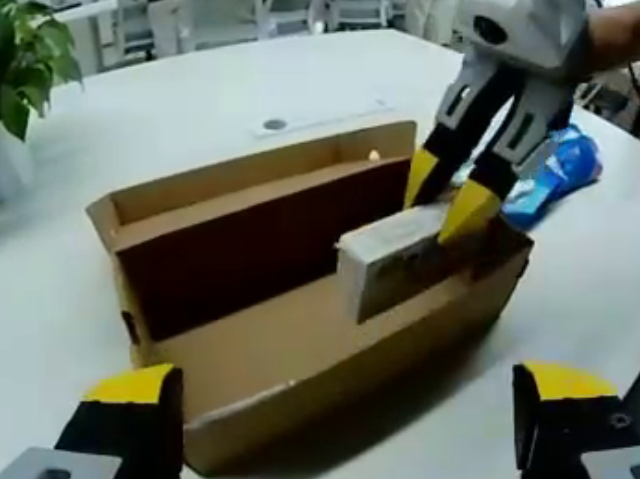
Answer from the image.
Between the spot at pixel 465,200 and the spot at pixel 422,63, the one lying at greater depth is the spot at pixel 422,63.
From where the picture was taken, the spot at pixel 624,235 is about 40.2 cm away.
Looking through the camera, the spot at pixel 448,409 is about 26.7 cm away.
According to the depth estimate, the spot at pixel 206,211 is 41.6 cm from the camera.
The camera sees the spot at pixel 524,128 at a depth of 20.6 cm.
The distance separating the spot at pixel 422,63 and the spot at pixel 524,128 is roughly 80.1 cm.
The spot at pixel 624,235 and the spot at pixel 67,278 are 67.4 cm apart.
